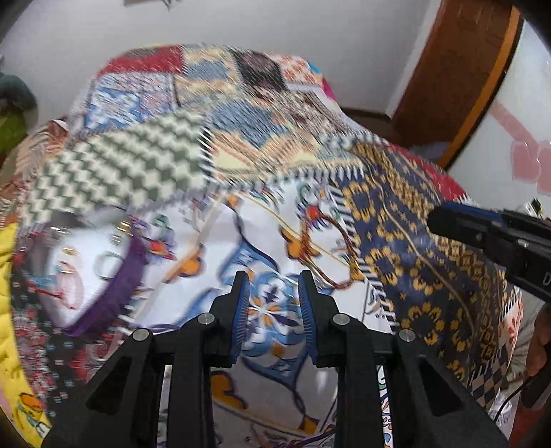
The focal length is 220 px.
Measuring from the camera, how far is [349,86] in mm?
1531

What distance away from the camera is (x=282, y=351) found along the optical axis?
12.8 centimetres

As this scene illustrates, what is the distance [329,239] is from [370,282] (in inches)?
2.12

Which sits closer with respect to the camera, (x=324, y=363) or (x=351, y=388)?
(x=351, y=388)

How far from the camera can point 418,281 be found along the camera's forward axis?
0.563ft

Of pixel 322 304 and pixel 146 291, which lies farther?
pixel 146 291

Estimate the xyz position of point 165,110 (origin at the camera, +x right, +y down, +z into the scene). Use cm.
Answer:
(-22.8, -23.6, 37.3)

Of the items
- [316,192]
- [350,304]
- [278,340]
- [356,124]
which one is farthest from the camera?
[356,124]

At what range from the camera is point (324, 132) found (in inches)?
17.86

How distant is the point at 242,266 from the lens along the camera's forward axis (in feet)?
0.537

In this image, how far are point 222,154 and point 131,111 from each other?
1.080 feet

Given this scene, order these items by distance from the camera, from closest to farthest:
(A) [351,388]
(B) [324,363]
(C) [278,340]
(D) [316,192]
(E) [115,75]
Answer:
(A) [351,388], (B) [324,363], (C) [278,340], (D) [316,192], (E) [115,75]

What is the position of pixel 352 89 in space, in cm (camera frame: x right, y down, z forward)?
(67.1, -116.7, 157.1)

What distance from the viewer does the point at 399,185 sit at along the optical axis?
0.235 meters

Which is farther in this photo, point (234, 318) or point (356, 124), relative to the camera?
point (356, 124)

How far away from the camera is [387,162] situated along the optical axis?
0.249 m

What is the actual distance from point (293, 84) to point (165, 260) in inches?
23.83

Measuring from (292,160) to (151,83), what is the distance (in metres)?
0.438

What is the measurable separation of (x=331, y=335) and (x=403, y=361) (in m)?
0.030

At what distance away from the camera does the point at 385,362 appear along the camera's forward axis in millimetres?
63

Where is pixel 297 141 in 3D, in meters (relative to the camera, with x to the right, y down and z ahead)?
(0.026, -0.096, 0.243)

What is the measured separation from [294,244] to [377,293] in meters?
0.085

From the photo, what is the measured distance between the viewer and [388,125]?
1.875m
